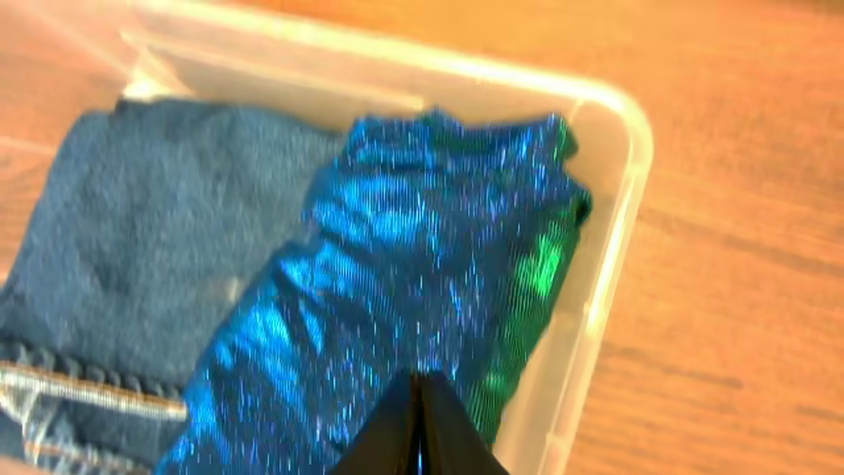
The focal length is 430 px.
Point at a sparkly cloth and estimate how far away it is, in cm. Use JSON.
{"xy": [414, 285], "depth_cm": 18.9}
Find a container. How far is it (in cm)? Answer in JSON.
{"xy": [330, 73], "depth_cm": 22.2}
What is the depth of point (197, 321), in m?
0.259
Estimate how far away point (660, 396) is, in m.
0.280
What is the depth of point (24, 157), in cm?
37.2
